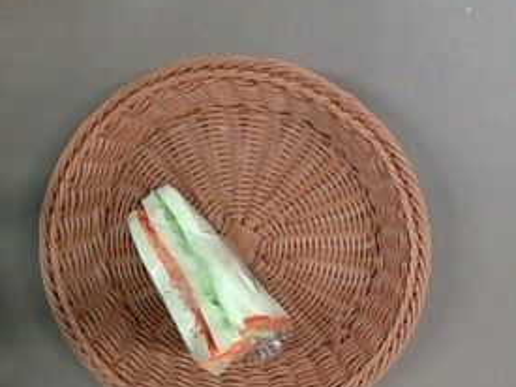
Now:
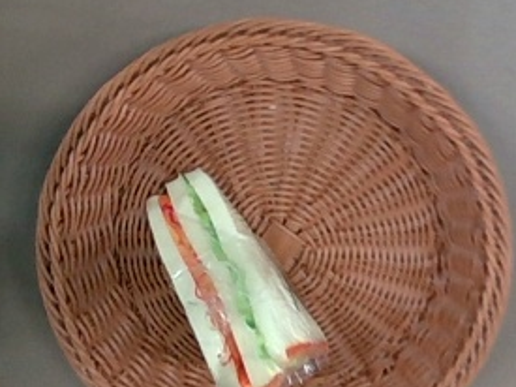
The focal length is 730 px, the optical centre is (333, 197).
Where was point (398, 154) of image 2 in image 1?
[331, 156]
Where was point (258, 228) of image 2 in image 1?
[221, 229]
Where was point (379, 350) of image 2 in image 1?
[336, 322]
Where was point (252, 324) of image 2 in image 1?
[216, 302]
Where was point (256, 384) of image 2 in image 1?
[221, 349]
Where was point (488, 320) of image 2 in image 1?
[417, 285]
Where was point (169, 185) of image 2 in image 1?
[144, 200]
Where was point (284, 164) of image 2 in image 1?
[237, 174]
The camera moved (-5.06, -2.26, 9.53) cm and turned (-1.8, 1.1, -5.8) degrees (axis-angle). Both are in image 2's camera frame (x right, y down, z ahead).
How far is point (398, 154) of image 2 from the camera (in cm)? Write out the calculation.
Same point in image 1: (331, 156)
Lens distortion: small
Corrected for the turn = (331, 156) rotated by (1.8, -1.1, 5.8) degrees = (322, 132)
Disparity in x = 322 − 398 = -76 px
Pixels from centre = 322 − 333 = -11 px
Depth = (focal length × move right − pixels from centre × move ahead) / disparity = (730 × (-5.06) − (-11) × 9.53) / (-76) = (-3693.8 − (-104.83)) / (-76) = -3588.97 / (-76) = 47.2 cm
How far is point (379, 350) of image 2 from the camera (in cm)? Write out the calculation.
Same point in image 1: (336, 322)
Lens distortion: small
Corrected for the turn = (336, 322) rotated by (1.8, -1.1, 5.8) degrees = (311, 298)
Disparity in x = 311 − 379 = -68 px
Pixels from centre = 311 − 333 = -22 px
Depth = (focal length × move right − pixels from centre × move ahead) / disparity = (730 × (-5.06) − (-22) × 9.53) / (-68) = (-3693.8 − (-209.66)) / (-68) = -3484.14 / (-68) = 51.2 cm
